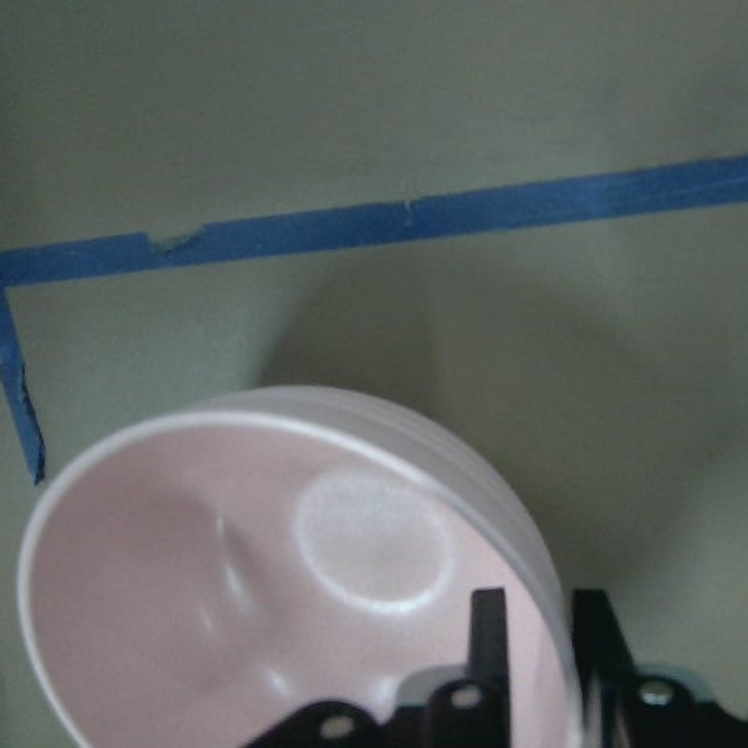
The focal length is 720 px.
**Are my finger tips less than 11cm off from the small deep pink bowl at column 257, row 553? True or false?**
True.

